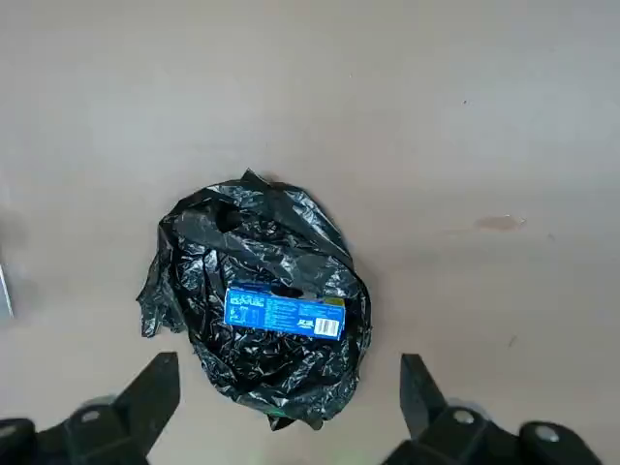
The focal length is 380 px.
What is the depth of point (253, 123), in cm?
55.9
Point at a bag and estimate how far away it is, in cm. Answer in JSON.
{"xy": [262, 262], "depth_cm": 50.9}
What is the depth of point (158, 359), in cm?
13.2
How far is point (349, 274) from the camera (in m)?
0.53
